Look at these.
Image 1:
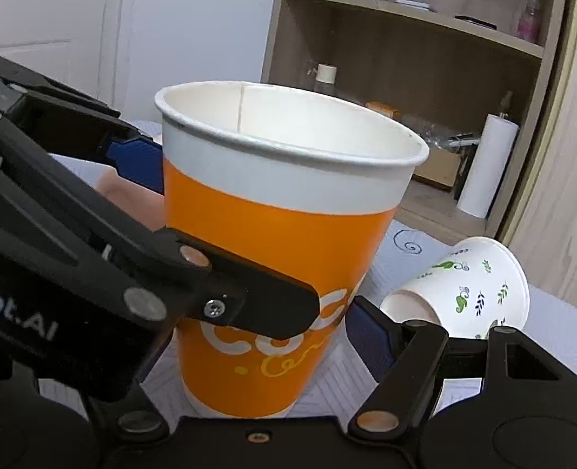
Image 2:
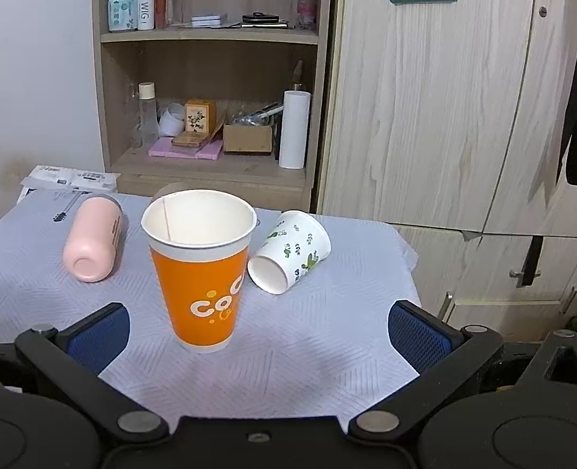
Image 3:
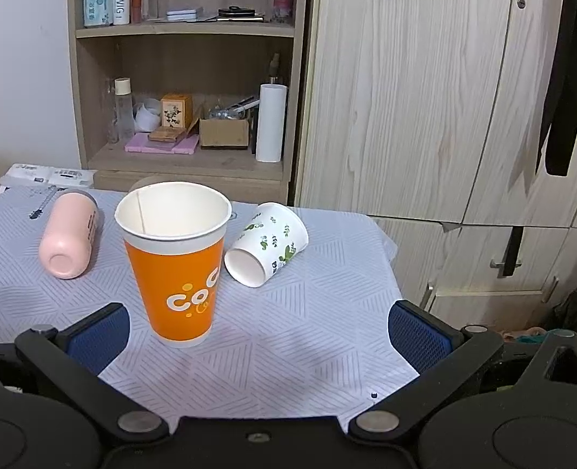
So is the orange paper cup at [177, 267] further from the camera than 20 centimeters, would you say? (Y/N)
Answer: Y
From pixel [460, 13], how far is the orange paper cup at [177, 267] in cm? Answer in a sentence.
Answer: Between pixel [460, 13] and the orange paper cup at [177, 267], the distance is 68.4 centimeters.
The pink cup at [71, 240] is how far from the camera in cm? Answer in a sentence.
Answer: In camera coordinates, the pink cup at [71, 240] has a depth of 38.9 centimeters.
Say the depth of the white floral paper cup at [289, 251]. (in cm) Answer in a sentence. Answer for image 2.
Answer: Relative to the camera, the white floral paper cup at [289, 251] sits at a depth of 43.2 centimeters.
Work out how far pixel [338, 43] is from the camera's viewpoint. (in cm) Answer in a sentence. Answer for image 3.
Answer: The estimated depth of pixel [338, 43] from the camera is 66.6 centimeters.
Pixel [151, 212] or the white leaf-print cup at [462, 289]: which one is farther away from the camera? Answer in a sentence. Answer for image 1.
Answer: Of pixel [151, 212] and the white leaf-print cup at [462, 289], the more remote from the camera is pixel [151, 212].
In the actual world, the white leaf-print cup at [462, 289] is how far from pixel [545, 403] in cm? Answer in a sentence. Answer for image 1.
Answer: The vector from the white leaf-print cup at [462, 289] to pixel [545, 403] has a length of 16.2 centimeters.
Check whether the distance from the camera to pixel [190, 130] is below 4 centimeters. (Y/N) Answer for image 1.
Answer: N
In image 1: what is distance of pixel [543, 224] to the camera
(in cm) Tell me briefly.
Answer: Pixel [543, 224] is at a depth of 50.3 centimeters.
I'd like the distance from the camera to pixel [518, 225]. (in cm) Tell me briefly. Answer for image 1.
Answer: Pixel [518, 225] appears at a camera distance of 52.6 centimeters.
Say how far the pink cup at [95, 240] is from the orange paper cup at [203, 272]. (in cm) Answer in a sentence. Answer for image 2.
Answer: The real-world distance between the pink cup at [95, 240] and the orange paper cup at [203, 272] is approximately 18.5 centimeters.
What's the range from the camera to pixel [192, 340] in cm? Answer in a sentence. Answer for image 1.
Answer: From the look of it, pixel [192, 340] is 14.0 centimeters from the camera.
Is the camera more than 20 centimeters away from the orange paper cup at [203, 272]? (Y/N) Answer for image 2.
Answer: Y
